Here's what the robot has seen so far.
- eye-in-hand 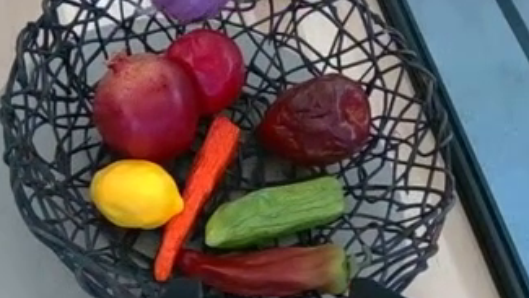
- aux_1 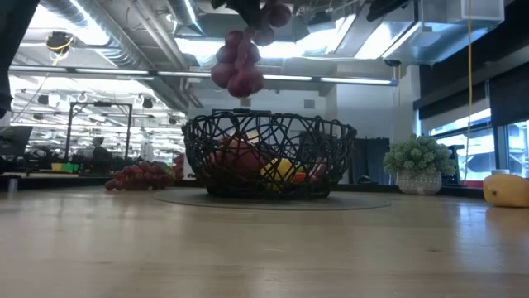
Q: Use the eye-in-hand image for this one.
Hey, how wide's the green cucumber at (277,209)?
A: 4.0 centimeters
